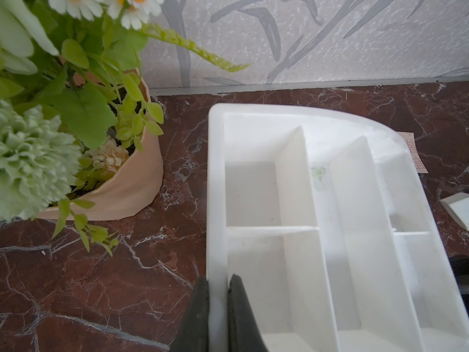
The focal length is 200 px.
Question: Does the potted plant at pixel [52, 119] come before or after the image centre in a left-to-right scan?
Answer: before

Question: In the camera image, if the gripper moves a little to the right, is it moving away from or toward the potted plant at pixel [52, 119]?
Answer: away from

